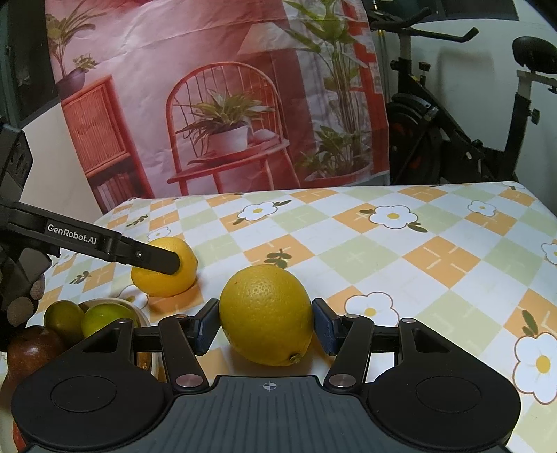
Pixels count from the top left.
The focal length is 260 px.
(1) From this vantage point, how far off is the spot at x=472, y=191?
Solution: 10.8 in
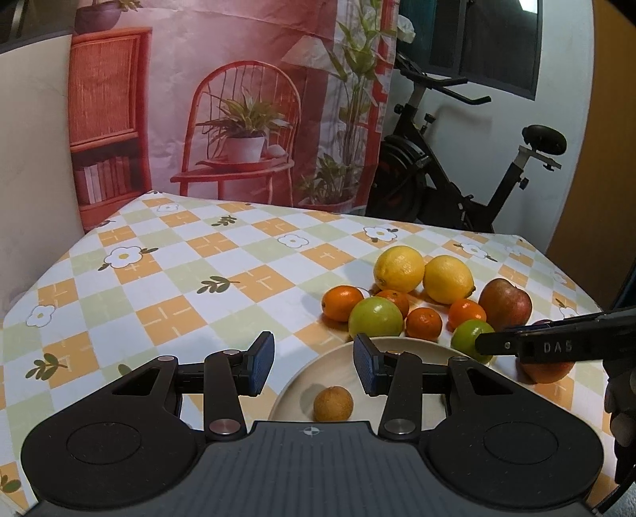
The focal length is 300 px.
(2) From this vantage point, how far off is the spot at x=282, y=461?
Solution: 1.9 in
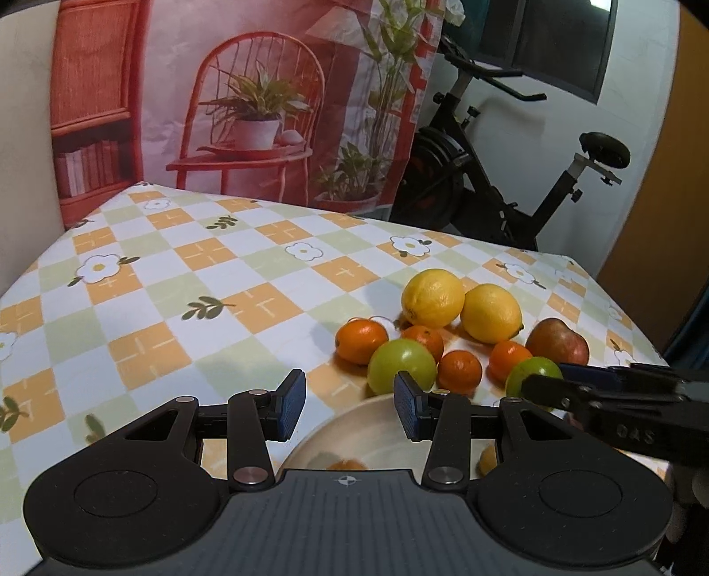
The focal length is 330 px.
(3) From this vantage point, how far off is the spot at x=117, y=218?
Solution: 14.5 in
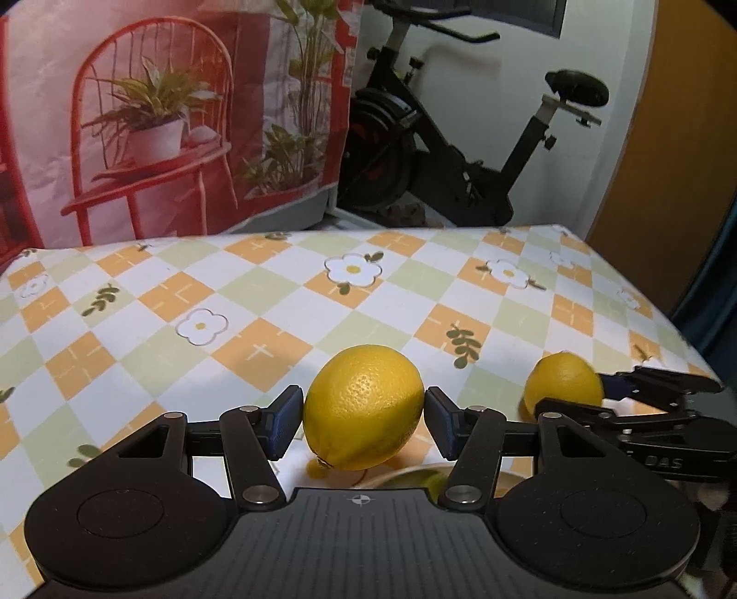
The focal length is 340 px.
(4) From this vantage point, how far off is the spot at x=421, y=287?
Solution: 13.2 in
